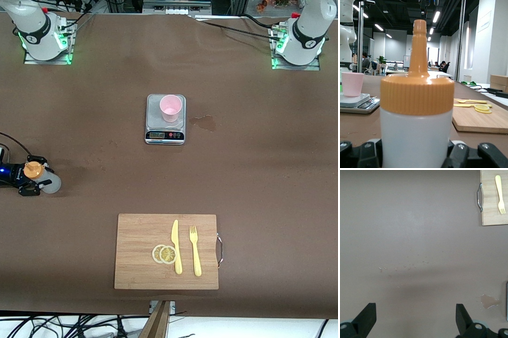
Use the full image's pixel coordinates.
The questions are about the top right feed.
Compute the up-down displacement of the orange nozzle cap @ 417,83 from the gripper's pointing axis in the gripper's own frame. [cm]
The orange nozzle cap @ 417,83 is 7 centimetres up.
What distance is the orange nozzle cap @ 417,83 from the camera at (cm)?
I'd estimate 9 centimetres.
